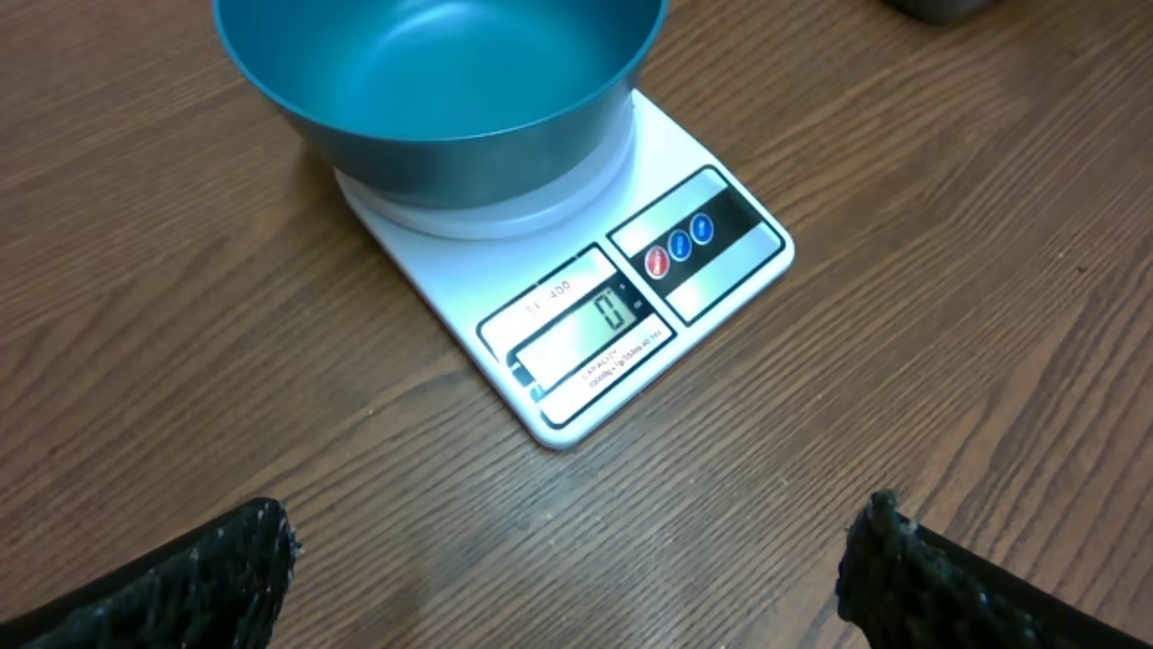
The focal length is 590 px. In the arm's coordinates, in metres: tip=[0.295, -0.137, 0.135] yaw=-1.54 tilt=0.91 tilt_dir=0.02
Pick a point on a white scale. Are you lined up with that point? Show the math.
White scale: at (579, 278)
Going straight down, the gripper lands at: (567, 579)
Gap right in the image: about 0.003 m
Gap up in the image: about 0.119 m
Image right, in the arm's axes = (cos(yaw), sin(yaw)) = (cos(-1.54), sin(-1.54)) = (0.031, -1.000)
Image up, in the arm's axes = (-sin(yaw), cos(yaw)) = (1.000, 0.031)
Move = gap right * image right + gap up * image up = 0.003 * (0.031, -1.000) + 0.119 * (1.000, 0.031) = (0.119, 0.001) m
Target = tip + move = (0.295, -0.137) + (0.119, 0.001) = (0.414, -0.136) m
Length of the move = sqrt(0.119^2 + 0.001^2) = 0.119 m
Lined up (within 0.02 m)? 0.119 >= 0.02, so no
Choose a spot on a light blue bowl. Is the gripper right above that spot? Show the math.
Light blue bowl: at (454, 98)
Going straight down, the gripper lands at: (567, 579)
Gap right in the image: about -0.057 m
Gap up in the image: about 0.203 m
Image right, in the arm's axes = (cos(yaw), sin(yaw)) = (cos(-1.54), sin(-1.54)) = (0.031, -1.000)
Image up, in the arm's axes = (-sin(yaw), cos(yaw)) = (1.000, 0.031)
Move = gap right * image right + gap up * image up = -0.057 * (0.031, -1.000) + 0.203 * (1.000, 0.031) = (0.201, 0.063) m
Target = tip + move = (0.295, -0.137) + (0.201, 0.063) = (0.496, -0.074) m
Length of the move = sqrt(0.201^2 + 0.063^2) = 0.211 m
Lined up (within 0.02 m)? 0.211 >= 0.02, so no
